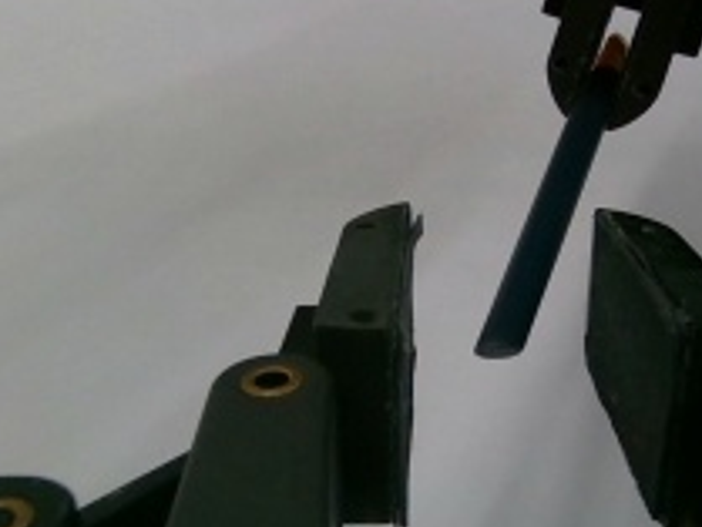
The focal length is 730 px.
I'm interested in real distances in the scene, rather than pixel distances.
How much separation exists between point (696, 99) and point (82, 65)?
0.295 metres

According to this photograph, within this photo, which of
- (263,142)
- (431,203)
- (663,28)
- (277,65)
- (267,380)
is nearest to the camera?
(267,380)

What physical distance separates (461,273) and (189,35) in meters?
0.207

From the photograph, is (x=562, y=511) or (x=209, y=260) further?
(x=209, y=260)

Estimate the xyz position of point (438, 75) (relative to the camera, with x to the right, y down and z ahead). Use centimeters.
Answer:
(4.4, -9.2, 35.5)

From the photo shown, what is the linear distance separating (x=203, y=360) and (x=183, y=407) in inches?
0.63

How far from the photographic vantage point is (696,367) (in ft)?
0.239

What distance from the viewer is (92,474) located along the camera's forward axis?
0.164 m

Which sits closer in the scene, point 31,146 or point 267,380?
point 267,380

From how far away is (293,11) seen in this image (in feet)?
1.320

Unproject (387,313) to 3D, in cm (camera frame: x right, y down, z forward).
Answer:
(0.4, 0.5, 7.8)

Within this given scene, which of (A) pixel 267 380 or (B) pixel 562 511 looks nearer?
(A) pixel 267 380

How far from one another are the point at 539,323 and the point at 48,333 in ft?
0.443

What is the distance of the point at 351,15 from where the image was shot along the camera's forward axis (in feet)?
1.342

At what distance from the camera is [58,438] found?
0.171 metres

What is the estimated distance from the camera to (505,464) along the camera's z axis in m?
0.173

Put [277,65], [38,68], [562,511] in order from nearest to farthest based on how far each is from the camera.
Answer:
[562,511] → [38,68] → [277,65]

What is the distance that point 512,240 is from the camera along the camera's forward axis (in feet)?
0.818

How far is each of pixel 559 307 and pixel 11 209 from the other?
0.173 meters

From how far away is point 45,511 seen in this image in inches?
2.40

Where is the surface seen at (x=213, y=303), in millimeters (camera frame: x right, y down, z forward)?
(-38, 11, 211)

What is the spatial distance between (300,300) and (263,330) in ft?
0.054

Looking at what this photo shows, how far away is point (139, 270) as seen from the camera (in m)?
0.220
